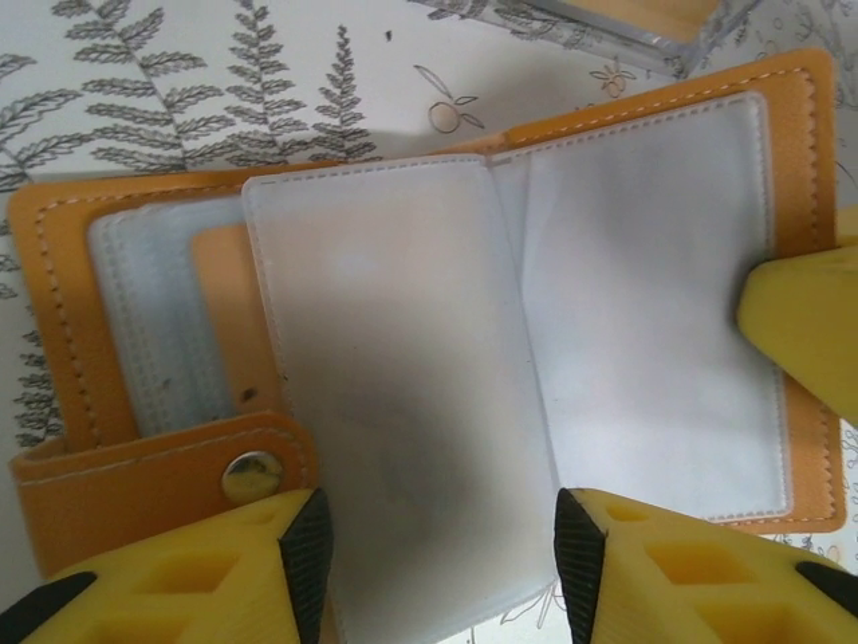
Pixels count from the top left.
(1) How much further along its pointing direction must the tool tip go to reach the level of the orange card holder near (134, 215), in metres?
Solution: 0.018 metres.
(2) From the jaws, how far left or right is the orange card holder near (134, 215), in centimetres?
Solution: Best guess: 5.3 centimetres to the left.
